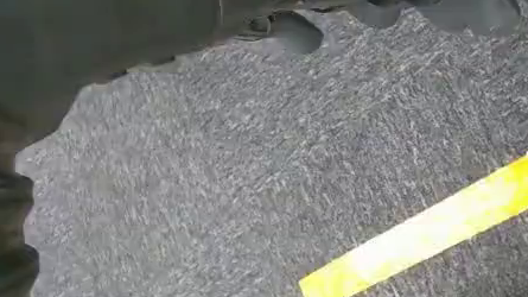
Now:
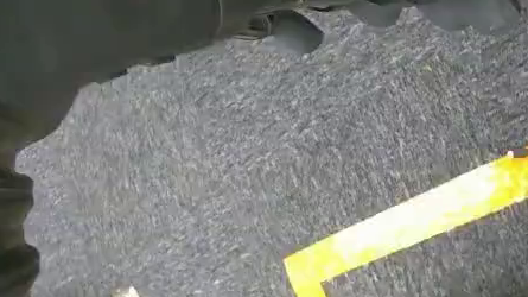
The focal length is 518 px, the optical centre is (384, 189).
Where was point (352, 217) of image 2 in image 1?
[369, 232]
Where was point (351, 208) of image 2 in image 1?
[367, 222]
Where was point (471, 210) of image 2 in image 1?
[493, 215]
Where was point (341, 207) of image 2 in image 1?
[356, 222]
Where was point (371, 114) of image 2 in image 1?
[382, 125]
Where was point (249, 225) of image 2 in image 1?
[262, 248]
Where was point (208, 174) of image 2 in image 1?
[217, 198]
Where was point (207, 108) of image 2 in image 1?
[213, 132]
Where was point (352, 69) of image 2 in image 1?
[360, 80]
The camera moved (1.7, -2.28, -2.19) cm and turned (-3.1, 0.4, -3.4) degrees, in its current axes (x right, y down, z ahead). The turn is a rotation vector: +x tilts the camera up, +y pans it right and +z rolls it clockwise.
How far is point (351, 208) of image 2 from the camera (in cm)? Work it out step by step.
Match in image 1: (367, 222)
Lens distortion: small
Corrected for the turn = (367, 222) rotated by (3.1, -0.4, 3.4) degrees = (362, 193)
Shift in y = 193 - 208 = -15 px
Pixels from centre = 193 - 189 = 4 px
Depth = (focal length · move down - pixels from centre · move ahead) / shift = (518 · (-2.28) - 4 · (-2.19)) / (-15) = (-1181.04 - (-8.76)) / (-15) = -1172.28 / (-15) = 78.2 cm
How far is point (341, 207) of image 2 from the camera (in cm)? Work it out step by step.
Match in image 1: (356, 222)
Lens distortion: small
Corrected for the turn = (356, 222) rotated by (3.1, -0.4, 3.4) degrees = (351, 192)
Shift in y = 192 - 207 = -15 px
Pixels from centre = 192 - 189 = 3 px
Depth = (focal length · move down - pixels from centre · move ahead) / shift = (518 · (-2.28) - 3 · (-2.19)) / (-15) = (-1181.04 - (-6.57)) / (-15) = -1174.47 / (-15) = 78.3 cm
